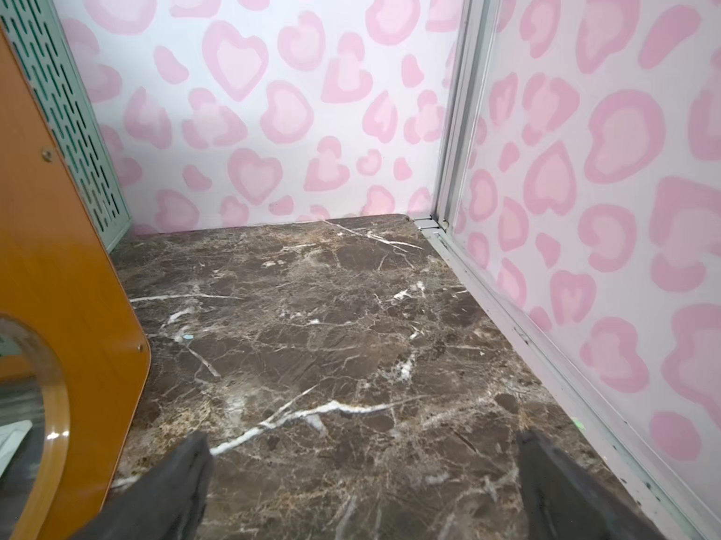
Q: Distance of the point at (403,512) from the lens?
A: 18.1 cm.
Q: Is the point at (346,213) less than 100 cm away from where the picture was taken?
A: Yes.
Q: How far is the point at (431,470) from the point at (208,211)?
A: 42.5 cm.
